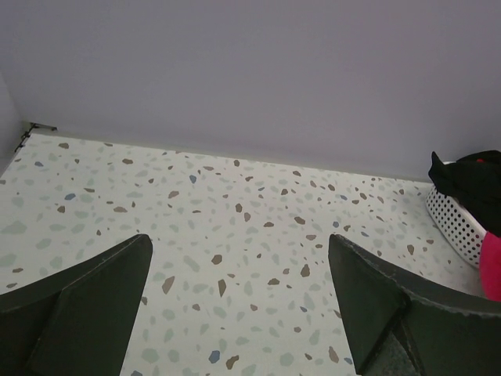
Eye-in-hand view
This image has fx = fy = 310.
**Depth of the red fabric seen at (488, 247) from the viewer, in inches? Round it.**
Around 20 inches.

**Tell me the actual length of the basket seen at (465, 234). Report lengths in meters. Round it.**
Probably 0.15 meters.

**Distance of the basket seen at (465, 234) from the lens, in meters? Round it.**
0.55 meters or so.

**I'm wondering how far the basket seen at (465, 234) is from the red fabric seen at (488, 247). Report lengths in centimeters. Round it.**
Approximately 5 centimeters.

